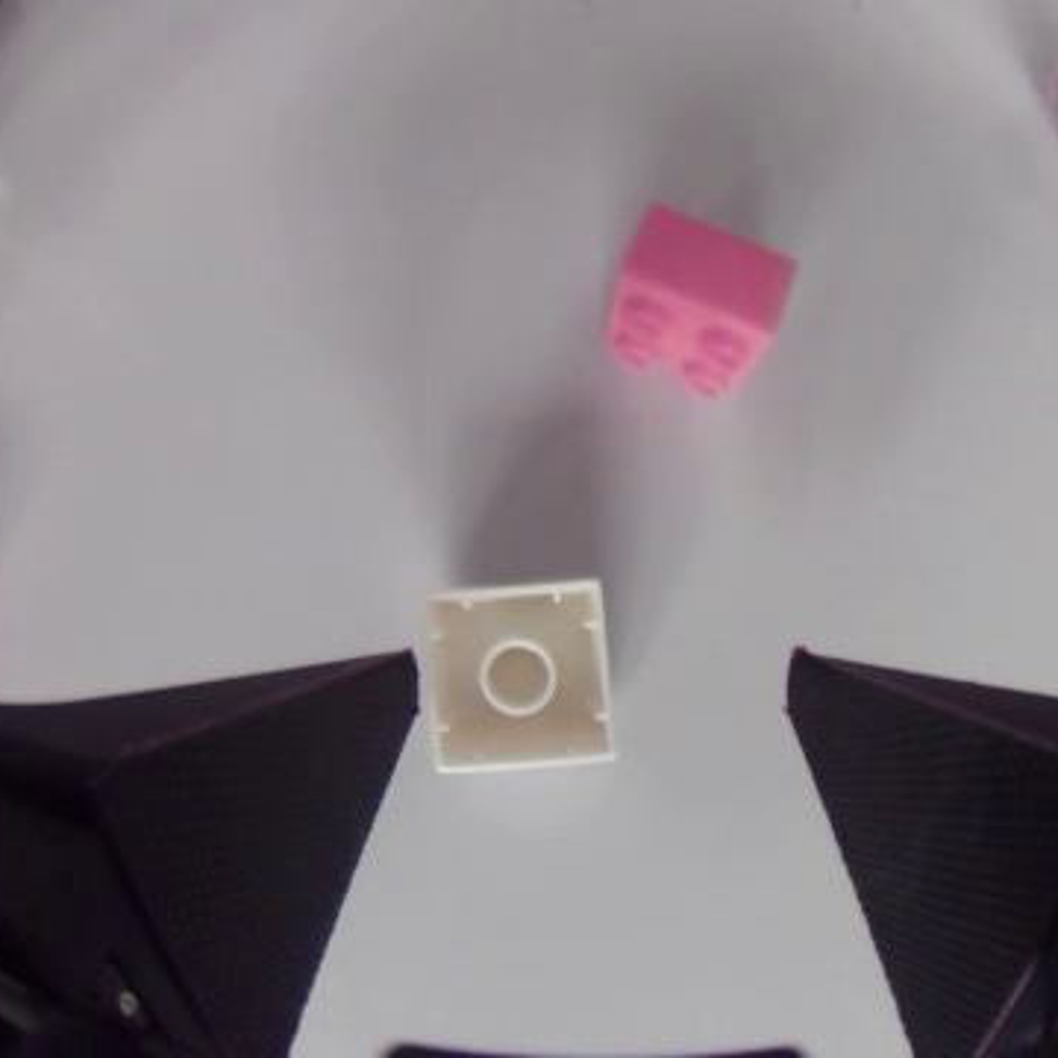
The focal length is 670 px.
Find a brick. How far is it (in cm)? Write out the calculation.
Pixel: (700, 295)
Endpoints: (620, 273), (775, 338)
Span in pixels = sqrt((775 - 620)^2 + (338 - 273)^2) = 168 px
Actual span: about 3.1 cm
Depth = focal length * actual span / span in pixels = 670 * 3.1 / 168 = 12.4 cm
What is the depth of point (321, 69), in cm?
16.0
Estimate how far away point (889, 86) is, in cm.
17.9
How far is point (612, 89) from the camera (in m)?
0.17
